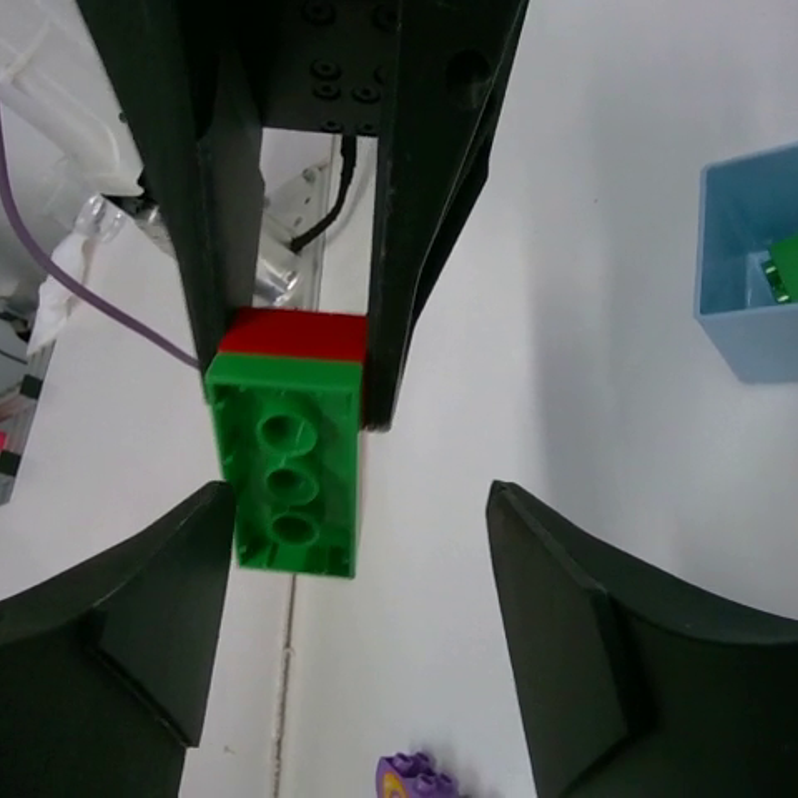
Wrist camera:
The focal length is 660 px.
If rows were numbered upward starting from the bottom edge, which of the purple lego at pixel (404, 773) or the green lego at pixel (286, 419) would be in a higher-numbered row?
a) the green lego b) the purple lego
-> a
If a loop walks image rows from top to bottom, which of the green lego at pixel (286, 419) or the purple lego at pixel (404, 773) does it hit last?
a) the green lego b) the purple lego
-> b
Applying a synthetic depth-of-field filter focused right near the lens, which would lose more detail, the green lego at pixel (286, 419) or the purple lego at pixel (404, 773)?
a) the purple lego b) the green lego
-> a
